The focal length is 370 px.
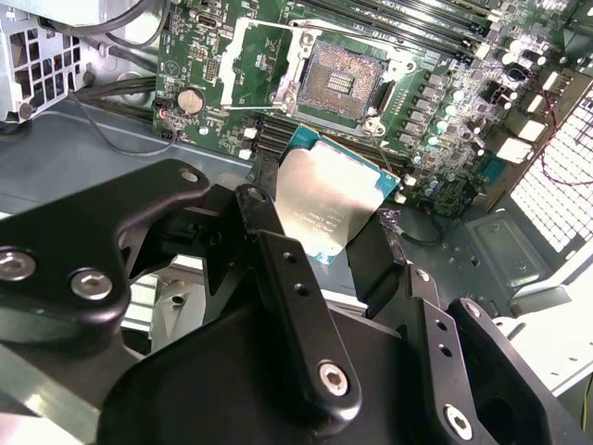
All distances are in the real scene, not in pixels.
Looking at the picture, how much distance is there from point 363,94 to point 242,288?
24.8 cm

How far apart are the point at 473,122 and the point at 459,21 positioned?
82mm

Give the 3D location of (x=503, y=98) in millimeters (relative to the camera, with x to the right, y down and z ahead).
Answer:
(167, -97, 291)

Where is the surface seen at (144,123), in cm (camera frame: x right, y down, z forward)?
(-13.8, -8.8, 33.3)

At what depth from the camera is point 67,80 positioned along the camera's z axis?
0.928ft

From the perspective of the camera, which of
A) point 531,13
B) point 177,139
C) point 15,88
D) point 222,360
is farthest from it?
point 177,139

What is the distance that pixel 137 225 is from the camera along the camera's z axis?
82 millimetres

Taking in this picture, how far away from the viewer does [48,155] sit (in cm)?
25.7

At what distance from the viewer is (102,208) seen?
7.9cm

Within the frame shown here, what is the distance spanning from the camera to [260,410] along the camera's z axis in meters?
0.061

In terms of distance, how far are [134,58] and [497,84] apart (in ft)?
0.968

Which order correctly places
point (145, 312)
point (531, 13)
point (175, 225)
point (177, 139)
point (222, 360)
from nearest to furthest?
point (222, 360), point (175, 225), point (531, 13), point (177, 139), point (145, 312)

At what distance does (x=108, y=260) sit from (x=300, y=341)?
0.127 ft

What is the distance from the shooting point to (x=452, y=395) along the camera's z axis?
73 millimetres

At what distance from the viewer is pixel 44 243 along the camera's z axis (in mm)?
66

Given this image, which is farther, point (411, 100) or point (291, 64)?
point (411, 100)

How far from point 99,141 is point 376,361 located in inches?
11.49

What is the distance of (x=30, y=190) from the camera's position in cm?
21.9

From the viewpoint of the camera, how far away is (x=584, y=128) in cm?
26.0

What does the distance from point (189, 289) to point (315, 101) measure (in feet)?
0.852

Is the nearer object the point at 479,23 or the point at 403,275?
the point at 403,275

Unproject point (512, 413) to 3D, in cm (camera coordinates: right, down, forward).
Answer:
(5.3, 4.7, 8.9)
